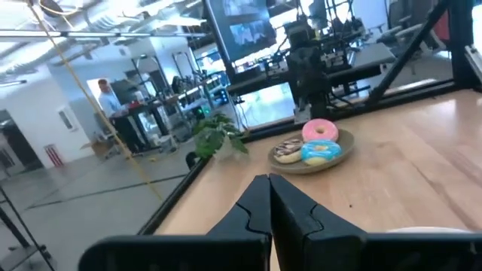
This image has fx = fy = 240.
Q: Give the lateral move that would center the gripper on the grey plate located at (x=298, y=168). Measure in millimetres.
A: 101mm right
Q: How far must the fingertips go to be at the blue-iced donut located at (x=320, y=150), in millimetres?
A: 420mm
Q: How far forward until the jaws are level with the grey plate located at (x=298, y=168), in millimetres?
A: 346mm
